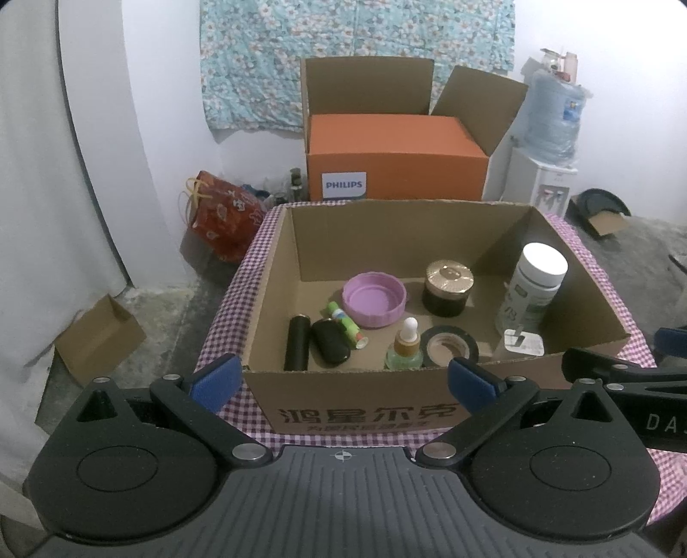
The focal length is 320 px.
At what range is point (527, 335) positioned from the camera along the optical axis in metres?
0.276

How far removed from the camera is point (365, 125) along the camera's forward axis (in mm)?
726

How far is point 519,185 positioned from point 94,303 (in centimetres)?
189.3

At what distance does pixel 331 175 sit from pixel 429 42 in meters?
0.926

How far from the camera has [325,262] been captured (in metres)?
0.398

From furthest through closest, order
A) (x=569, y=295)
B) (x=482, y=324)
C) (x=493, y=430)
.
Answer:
(x=482, y=324)
(x=569, y=295)
(x=493, y=430)

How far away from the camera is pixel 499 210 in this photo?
34.9 cm

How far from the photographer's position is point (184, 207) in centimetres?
105.3

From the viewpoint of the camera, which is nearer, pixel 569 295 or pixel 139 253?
pixel 569 295

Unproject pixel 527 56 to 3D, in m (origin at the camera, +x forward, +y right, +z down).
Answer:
(1.026, 0.835, -1.047)

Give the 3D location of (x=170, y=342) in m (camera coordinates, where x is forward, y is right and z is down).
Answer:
(0.939, -0.576, 0.194)

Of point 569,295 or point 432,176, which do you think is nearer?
point 569,295

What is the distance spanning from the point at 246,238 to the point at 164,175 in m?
0.363

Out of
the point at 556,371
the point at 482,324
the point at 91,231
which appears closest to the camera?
the point at 556,371

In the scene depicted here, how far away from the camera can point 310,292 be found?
0.403 metres

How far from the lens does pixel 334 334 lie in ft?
1.085

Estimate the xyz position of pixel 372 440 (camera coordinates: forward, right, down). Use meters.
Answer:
(0.257, 0.023, 0.137)

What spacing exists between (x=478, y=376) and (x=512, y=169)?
5.150ft

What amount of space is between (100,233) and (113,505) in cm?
126.0

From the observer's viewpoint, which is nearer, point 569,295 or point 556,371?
point 556,371

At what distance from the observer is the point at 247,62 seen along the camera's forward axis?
107.5 cm

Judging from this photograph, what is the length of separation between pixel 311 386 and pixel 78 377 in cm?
98.4

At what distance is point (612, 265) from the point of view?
1.185 metres
